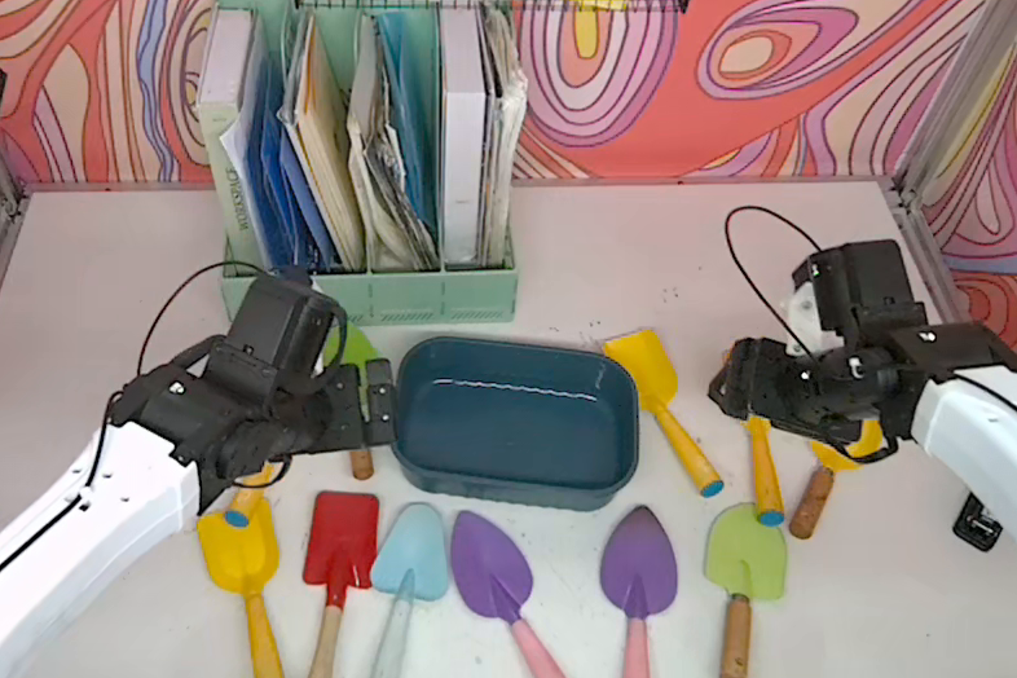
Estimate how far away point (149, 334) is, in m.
0.722
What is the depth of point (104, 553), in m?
0.491
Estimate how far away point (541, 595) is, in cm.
89.0
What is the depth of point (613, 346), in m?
1.051
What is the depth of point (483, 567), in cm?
90.5
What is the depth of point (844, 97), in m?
1.180
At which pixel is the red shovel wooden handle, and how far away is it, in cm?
(339, 528), 92.8 cm
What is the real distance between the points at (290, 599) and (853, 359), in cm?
54.5
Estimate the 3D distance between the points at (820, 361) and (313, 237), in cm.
52.7
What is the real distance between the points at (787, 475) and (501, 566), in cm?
30.9
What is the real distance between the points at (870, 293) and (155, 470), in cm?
49.7
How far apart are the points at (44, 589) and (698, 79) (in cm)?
95.2
